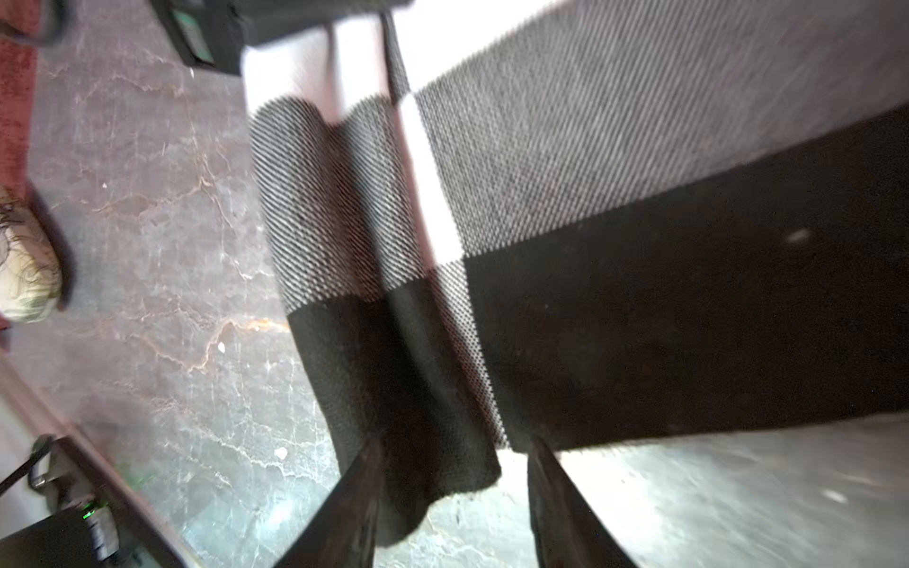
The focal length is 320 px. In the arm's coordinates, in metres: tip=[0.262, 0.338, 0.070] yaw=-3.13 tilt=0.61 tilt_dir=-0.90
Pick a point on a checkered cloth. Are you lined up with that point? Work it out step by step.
Checkered cloth: at (344, 246)
Going straight down, the gripper lands at: (496, 404)
Offset right in the image ≈ -0.056 m
Offset up in the image ≈ 0.065 m
Image right, in the arm's axes = (cos(yaw), sin(yaw)) = (cos(-3.13), sin(-3.13)) = (-1.000, -0.012)
Image up, in the arm's axes = (-sin(yaw), cos(yaw)) = (0.012, -1.000)
Move = offset right × image right + offset up × image up = -0.056 × (-1.000, -0.012) + 0.065 × (0.012, -1.000) = (0.057, -0.064) m
Goal = tip + move = (0.262, 0.338) + (0.057, -0.064) = (0.319, 0.274) m
Length of the move = √(0.057² + (-0.064)²) = 0.086 m
Lined up (within 0.02 m)? 0.086 ≥ 0.02, so no
